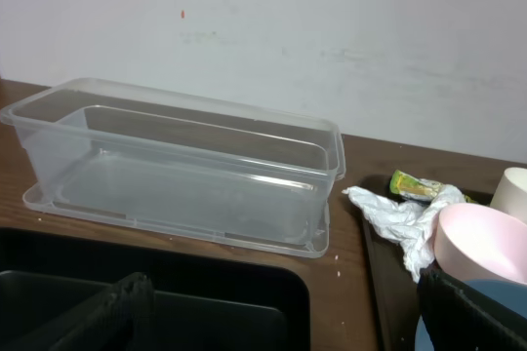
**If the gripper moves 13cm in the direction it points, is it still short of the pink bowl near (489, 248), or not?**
Yes

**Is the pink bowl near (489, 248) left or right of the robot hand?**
The answer is right.

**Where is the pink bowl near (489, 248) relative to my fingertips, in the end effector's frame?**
Shift 24.3cm right, 16.7cm down and 22.6cm forward.

